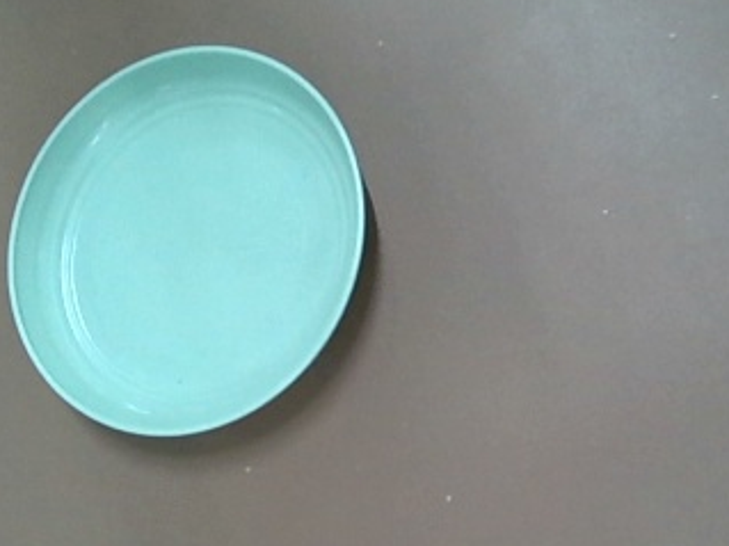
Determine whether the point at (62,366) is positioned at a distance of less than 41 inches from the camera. yes
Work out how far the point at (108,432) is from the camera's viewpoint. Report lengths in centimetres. 46.7 centimetres
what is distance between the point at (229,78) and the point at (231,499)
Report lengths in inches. 8.4 inches
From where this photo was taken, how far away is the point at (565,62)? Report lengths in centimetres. 43.0 centimetres
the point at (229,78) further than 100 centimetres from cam no
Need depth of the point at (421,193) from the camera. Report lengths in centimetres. 43.9 centimetres
